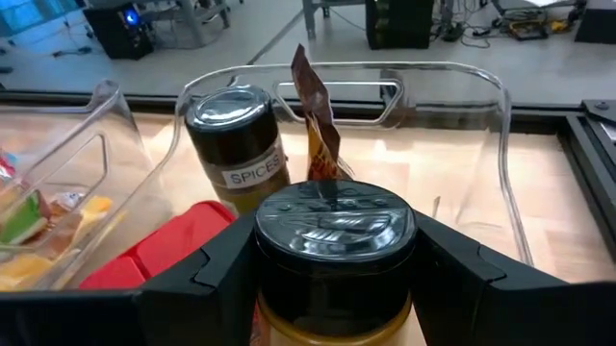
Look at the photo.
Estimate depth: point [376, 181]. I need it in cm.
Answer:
25.5cm
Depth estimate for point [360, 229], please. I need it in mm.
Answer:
80mm
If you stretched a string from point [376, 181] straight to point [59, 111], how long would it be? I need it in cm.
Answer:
45.0cm
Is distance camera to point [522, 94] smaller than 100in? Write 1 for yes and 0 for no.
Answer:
1
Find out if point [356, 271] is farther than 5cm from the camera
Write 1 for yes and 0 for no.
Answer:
1
